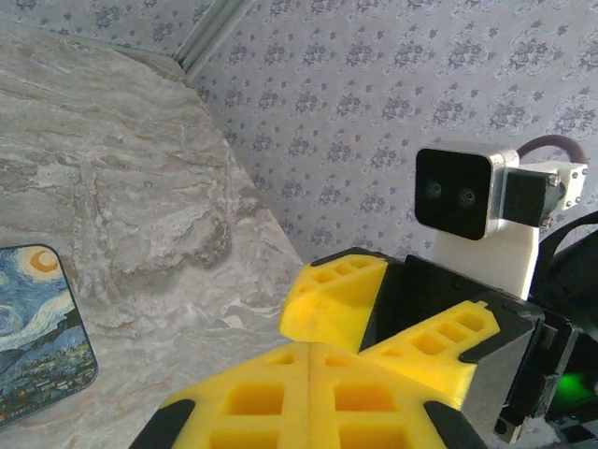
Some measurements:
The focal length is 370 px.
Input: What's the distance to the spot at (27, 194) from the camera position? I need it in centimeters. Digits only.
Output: 40.3
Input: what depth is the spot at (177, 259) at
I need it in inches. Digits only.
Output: 20.0
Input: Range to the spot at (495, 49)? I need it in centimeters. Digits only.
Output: 54.9
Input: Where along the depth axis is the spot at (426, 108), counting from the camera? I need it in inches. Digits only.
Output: 24.1
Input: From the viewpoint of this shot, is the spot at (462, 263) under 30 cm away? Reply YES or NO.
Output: YES
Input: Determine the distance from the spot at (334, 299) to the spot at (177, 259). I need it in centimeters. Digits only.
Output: 38.9
